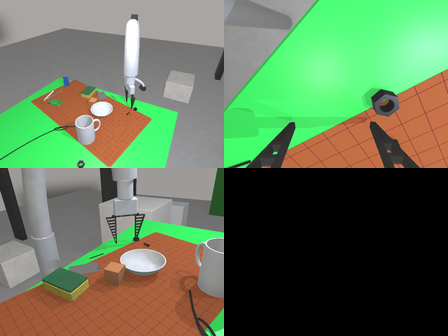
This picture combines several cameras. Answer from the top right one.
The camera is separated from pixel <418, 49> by 4 inches.
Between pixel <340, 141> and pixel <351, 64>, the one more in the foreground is pixel <351, 64>.
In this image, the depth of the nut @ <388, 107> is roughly 4 inches.
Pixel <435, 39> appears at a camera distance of 4 inches.
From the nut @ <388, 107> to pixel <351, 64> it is 2 inches.
